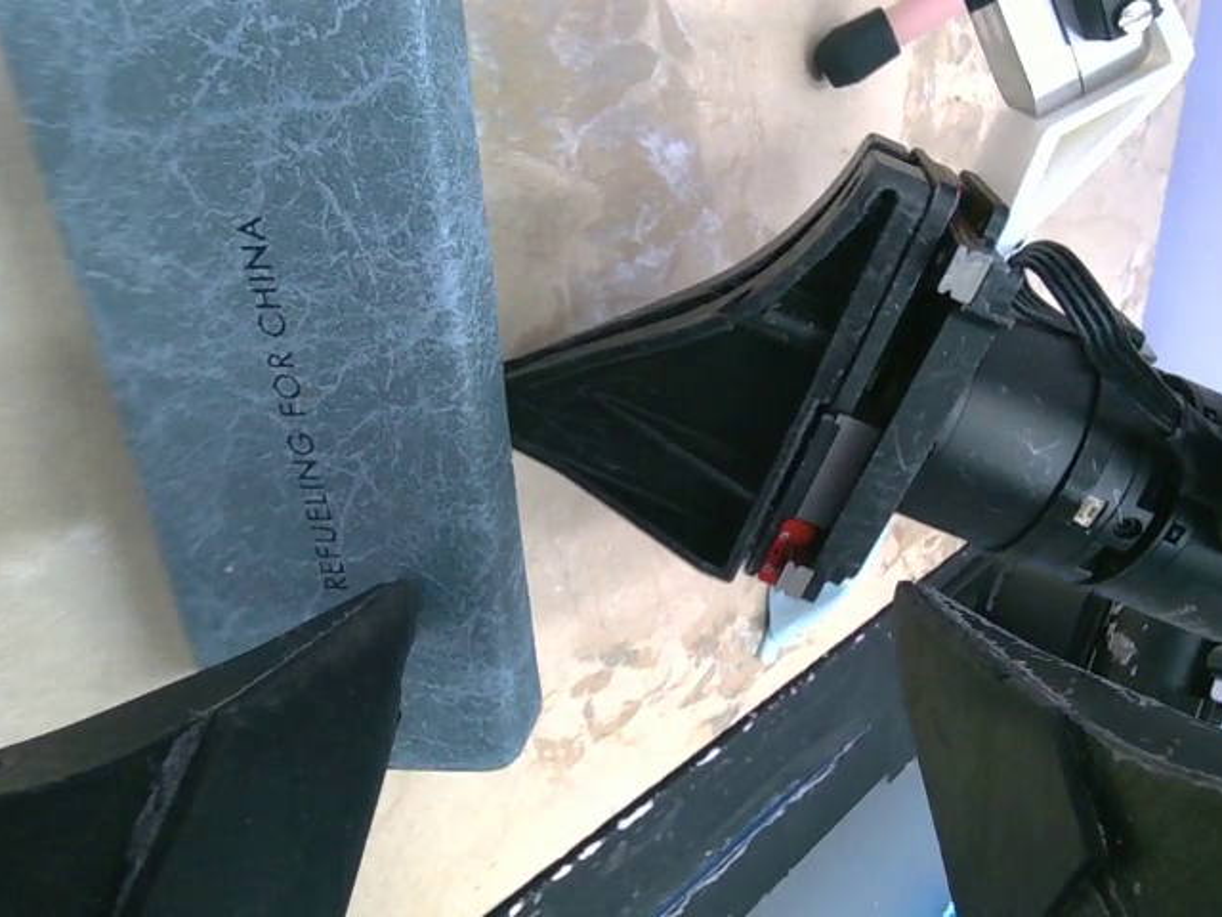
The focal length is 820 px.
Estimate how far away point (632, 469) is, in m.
0.200
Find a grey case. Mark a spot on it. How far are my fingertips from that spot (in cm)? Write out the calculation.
Where the fingertips would meet: at (650, 601), depth ~ 14.8 cm
Grey case: at (256, 144), depth ~ 12.0 cm
Ahead = object depth - fingertip depth = 12.0 - 14.8 = -2.8 cm
Right of the fingertips ~ -5.7 cm
Down from the fingertips ~ -7.2 cm
Straight-line distance = sqrt(ahead**2 + right**2 + down**2) = sqrt((-2.8)**2 + (-5.7)**2 + (-7.2)**2) = 9.6 cm
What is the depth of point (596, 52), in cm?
22.5
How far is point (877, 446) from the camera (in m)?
0.169
